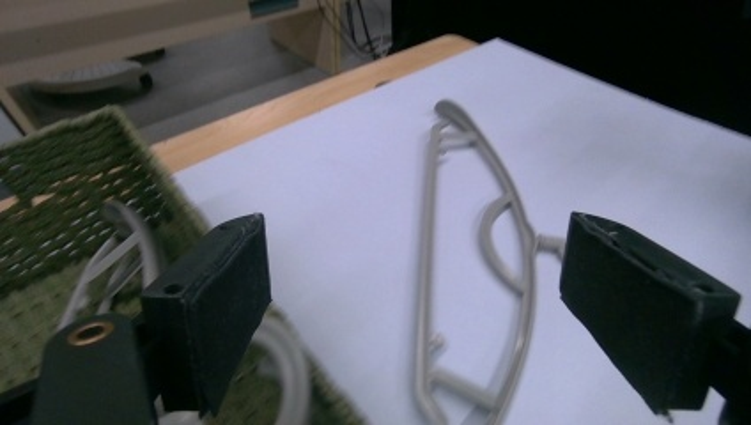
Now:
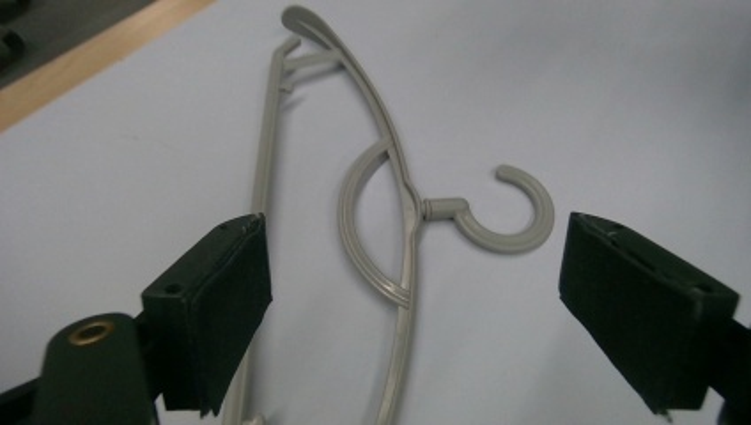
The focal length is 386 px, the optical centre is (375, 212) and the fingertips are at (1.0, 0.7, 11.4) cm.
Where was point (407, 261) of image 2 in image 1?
[527, 269]
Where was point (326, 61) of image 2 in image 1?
[463, 138]
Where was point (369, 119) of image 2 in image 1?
[496, 181]
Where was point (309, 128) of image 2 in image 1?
[454, 179]
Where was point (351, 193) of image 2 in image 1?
[487, 223]
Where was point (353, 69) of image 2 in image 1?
[484, 146]
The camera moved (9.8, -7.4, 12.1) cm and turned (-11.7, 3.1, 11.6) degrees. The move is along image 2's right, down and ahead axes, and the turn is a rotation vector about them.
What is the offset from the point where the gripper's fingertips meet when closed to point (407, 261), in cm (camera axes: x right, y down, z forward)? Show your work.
In image 1: (527, 269)
Lens distortion: small
With the camera's turn undone = (527, 269) rotated by (11.7, -3.1, -11.6) degrees = (504, 161)
Shift in y = 161 - 261 = -100 px
Pixels from centre = 161 - 212 = -51 px
Depth = (focal length * move down - pixels from centre * move ahead) / shift = (386 * (-7.4) - (-51) * 12.1) / (-100) = (-2856.4 - (-617.1)) / (-100) = -2239.3 / (-100) = 22.4 cm
Right of the camera = (x - centre x) * depth / focal length = (407 - 375) * 22.4 / 386 = 1.9 cm
Down from the camera = (y - centre y) * depth / focal length = (261 - 212) * 22.4 / 386 = 2.8 cm
From the fingertips = (right, down, depth) - fingertips = (1.9, 2.8, 22.4) - (1.0, 0.7, 11.4) = (0.9, 2.1, 11.0) cm
Between the fingers? no
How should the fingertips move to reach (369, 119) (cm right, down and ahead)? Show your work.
In image 1: (496, 181)
Lens distortion: small
With the camera's turn undone = (496, 181) rotated by (11.7, -3.1, -11.6) degrees = (461, 78)
Shift in x = 461 - 369 = 92 px
Pixels from centre = 461 - 375 = 86 px
Depth = (focal length * move right - pixels from centre * move ahead) / shift = (386 * 9.8 - 86 * 12.1) / 92 = (3782.8 - 1040.6) / 92 = 2742.2 / 92 = 29.8 cm
Right of the camera = (x - centre x) * depth / focal length = (369 - 375) * 29.8 / 386 = -0.5 cm
Down from the camera = (y - centre y) * depth / focal length = (119 - 212) * 29.8 / 386 = -7.2 cm
From the fingertips = (right, down, depth) - fingertips = (-0.5, -7.2, 29.8) - (1.0, 0.7, 11.4) = (-1.5, -7.9, 18.4) cm
Between the fingers? no
